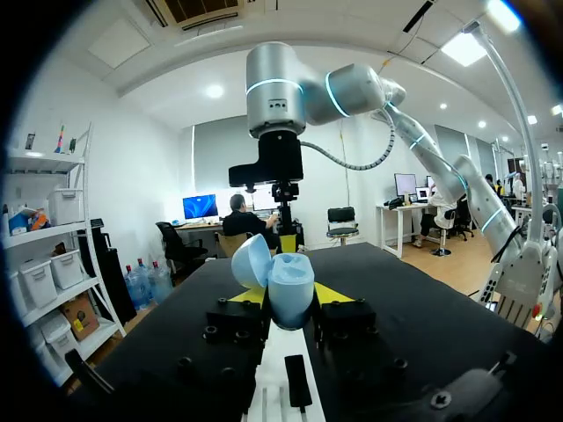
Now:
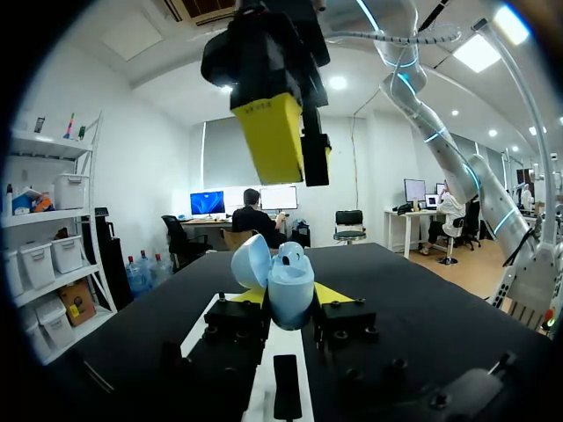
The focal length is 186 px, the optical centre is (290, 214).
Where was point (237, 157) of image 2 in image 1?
[227, 159]
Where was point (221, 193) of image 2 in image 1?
[213, 196]
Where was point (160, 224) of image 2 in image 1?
[155, 231]
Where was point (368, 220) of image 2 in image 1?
[360, 215]
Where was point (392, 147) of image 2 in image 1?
[381, 142]
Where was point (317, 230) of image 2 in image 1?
[310, 228]
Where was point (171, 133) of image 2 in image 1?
[160, 138]
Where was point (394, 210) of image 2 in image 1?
[385, 205]
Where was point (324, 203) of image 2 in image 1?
[315, 201]
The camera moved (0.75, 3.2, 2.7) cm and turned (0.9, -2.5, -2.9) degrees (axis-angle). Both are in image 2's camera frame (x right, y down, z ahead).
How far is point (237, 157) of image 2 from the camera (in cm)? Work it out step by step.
Same point in image 1: (227, 159)
Lens distortion: small
Corrected for the turn = (227, 159) rotated by (-0.9, 2.5, 2.9) degrees = (239, 160)
Shift in y = 160 - 157 = 3 px, too small to triangulate
Depth by eye ≈ 290.8 cm
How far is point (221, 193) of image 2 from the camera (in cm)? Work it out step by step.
Same point in image 1: (213, 196)
Lens distortion: small
Corrected for the turn = (213, 196) rotated by (-0.9, 2.5, 2.9) degrees = (223, 196)
Shift in y = 196 - 193 = 3 px, too small to triangulate
Depth by eye ≈ 279.9 cm
